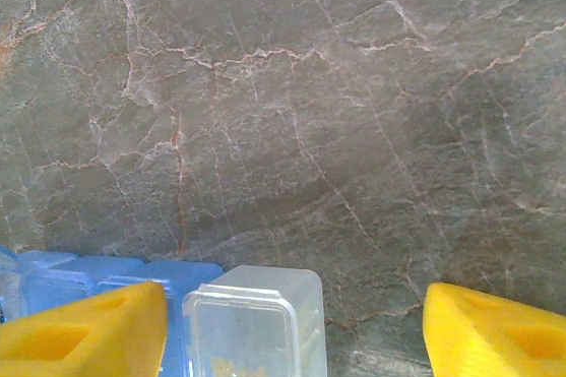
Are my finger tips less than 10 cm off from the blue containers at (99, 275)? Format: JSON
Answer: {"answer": true}
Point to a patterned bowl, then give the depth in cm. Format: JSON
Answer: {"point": null, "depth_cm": null}
